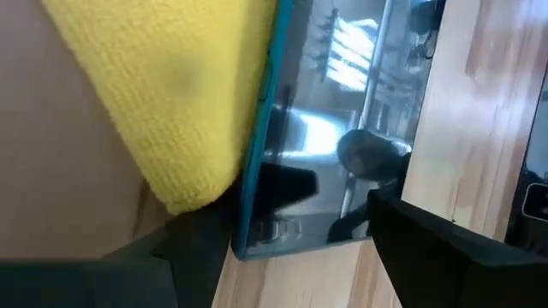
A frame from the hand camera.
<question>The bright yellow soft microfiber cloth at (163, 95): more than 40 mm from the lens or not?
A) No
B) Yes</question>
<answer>B) Yes</answer>
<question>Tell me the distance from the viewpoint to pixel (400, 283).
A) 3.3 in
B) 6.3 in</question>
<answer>A) 3.3 in</answer>
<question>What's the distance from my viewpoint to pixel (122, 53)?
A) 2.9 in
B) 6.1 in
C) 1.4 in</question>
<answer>A) 2.9 in</answer>
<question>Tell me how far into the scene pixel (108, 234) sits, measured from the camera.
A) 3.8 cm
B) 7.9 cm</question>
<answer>B) 7.9 cm</answer>
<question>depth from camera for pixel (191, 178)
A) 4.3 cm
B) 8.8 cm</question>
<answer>B) 8.8 cm</answer>
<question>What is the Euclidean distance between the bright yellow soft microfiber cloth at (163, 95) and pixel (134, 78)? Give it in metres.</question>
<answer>0.009 m</answer>
